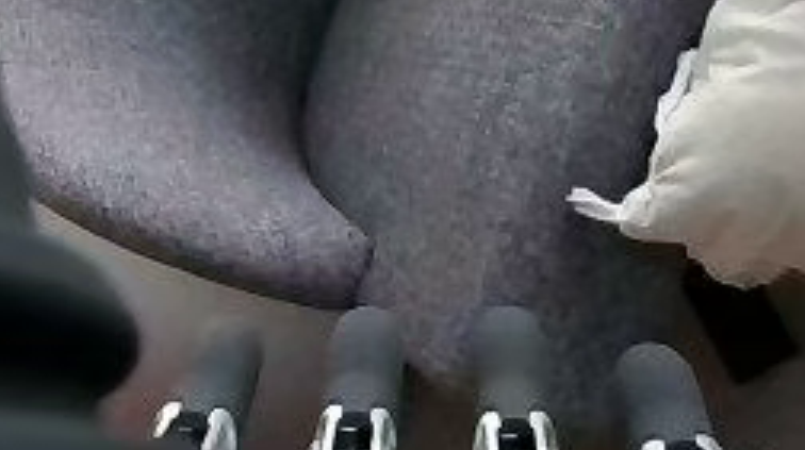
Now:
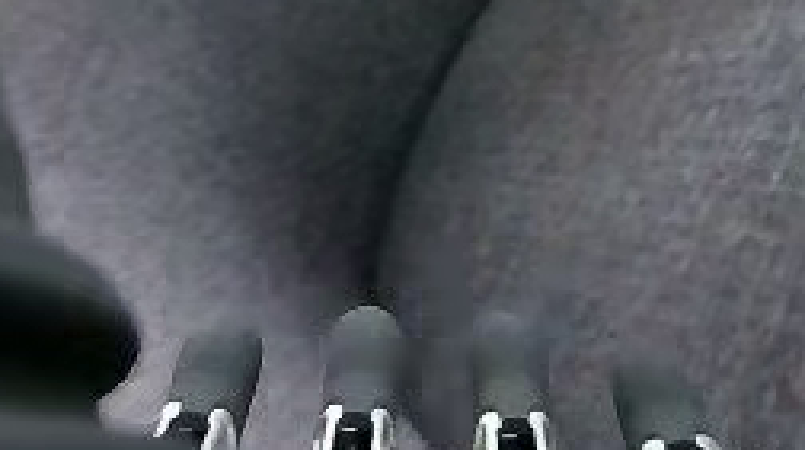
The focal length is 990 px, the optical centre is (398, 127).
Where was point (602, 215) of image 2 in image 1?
[428, 37]
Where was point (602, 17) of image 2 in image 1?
out of view
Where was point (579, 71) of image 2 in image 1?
out of view
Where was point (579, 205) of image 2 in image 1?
[418, 33]
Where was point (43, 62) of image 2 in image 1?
out of view
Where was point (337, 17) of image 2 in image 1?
out of view
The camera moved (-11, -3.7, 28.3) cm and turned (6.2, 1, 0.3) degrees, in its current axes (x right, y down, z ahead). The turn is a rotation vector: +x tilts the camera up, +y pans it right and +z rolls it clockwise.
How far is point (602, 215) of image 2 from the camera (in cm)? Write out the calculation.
In image 1: (428, 37)
Lens distortion: small
Without the rotation = (428, 37) rotated by (-6.2, -1, -0.3) degrees = (410, 144)
Shift in x = 410 - 602 = -192 px
Pixels from centre = 410 - 398 = 12 px
Depth = (focal length · move right - pixels from centre · move ahead) / shift = (990 · (-11) - 12 · 28.3) / (-192) = (-10890 - 339.6) / (-192) = -11229.6 / (-192) = 58.5 cm
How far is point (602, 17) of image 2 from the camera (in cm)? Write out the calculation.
In image 1: out of view, so can't triangulate
Estimated depth ≈ 70.0 cm
